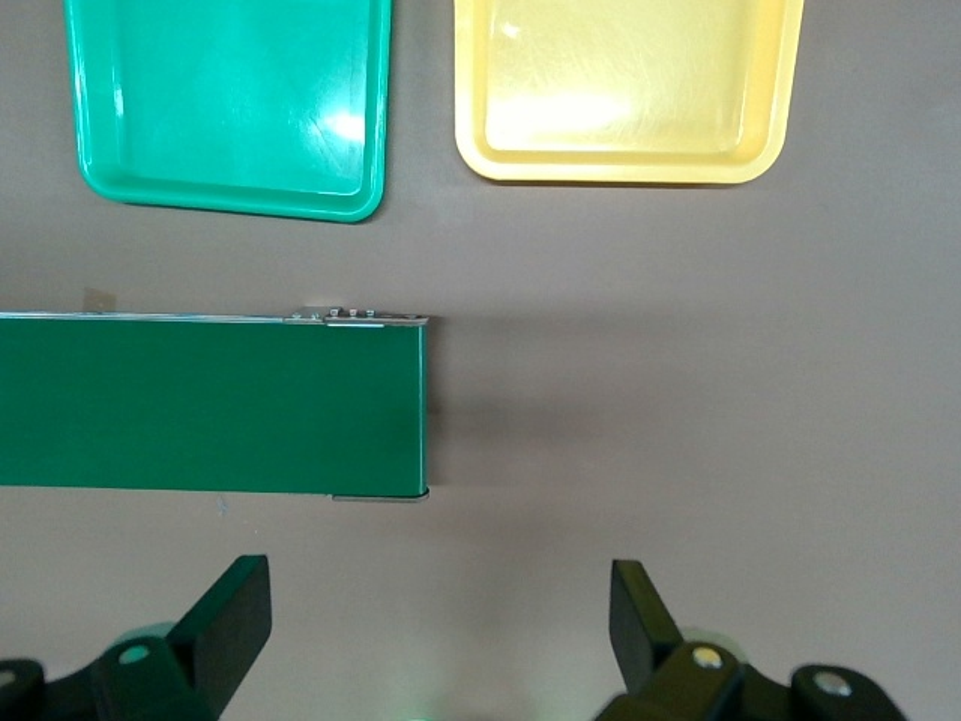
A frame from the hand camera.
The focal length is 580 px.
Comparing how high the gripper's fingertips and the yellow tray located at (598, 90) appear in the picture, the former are lower.
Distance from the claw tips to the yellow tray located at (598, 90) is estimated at 438 millimeters.
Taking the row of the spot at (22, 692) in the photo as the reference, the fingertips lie above it.
